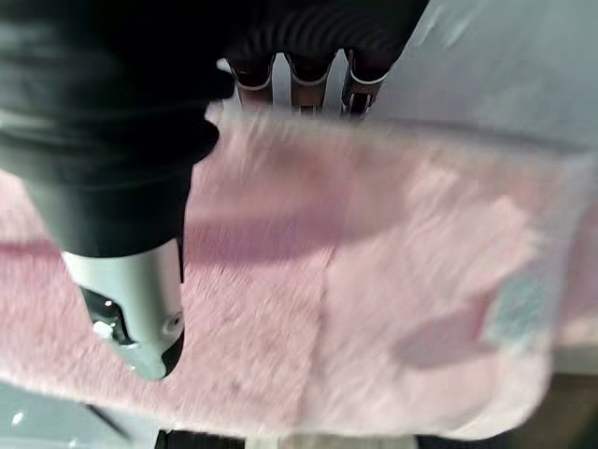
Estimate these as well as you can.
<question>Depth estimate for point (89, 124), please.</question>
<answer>~0.045 metres</answer>
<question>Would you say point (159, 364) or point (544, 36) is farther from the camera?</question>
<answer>point (544, 36)</answer>
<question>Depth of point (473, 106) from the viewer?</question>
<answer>~0.147 metres</answer>
